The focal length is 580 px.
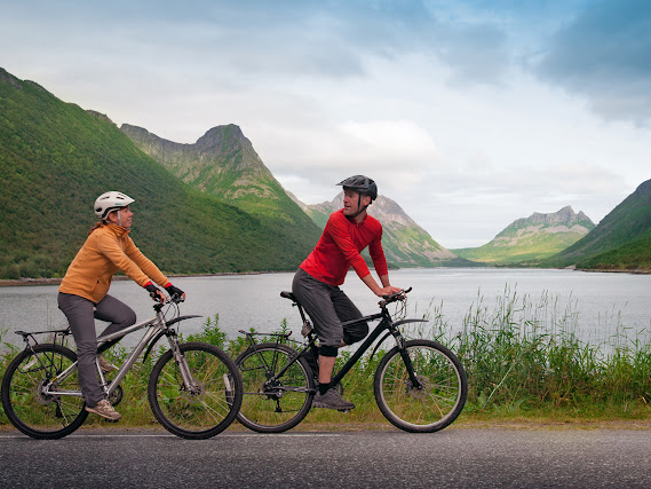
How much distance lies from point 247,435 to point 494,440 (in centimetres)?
270

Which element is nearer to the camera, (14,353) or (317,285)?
(317,285)

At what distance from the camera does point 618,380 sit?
8438mm

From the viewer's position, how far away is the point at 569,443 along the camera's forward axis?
596cm

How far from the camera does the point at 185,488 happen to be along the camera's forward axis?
15.1 ft

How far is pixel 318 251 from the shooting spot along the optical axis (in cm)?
676

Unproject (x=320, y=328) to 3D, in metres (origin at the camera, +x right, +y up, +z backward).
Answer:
(-0.05, -0.97, -6.68)

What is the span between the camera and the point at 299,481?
15.6 feet

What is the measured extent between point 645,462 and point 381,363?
2773mm

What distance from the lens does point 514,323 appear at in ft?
35.6

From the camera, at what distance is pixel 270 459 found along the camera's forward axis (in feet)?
17.7

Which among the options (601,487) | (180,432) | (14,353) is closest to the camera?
(601,487)

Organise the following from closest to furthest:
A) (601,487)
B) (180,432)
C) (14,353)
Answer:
(601,487), (180,432), (14,353)

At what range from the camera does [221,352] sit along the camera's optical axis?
633 centimetres

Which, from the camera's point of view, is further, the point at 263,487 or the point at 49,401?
the point at 49,401

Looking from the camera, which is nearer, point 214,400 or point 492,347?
point 214,400

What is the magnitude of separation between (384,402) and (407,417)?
34 cm

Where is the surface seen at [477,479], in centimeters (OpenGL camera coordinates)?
(126, -194, -477)

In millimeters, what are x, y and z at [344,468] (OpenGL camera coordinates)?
(171, -1964, -5069)

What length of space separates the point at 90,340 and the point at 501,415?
517 cm

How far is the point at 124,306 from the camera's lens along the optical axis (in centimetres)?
678

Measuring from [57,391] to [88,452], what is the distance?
123 cm

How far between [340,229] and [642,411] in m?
4.80
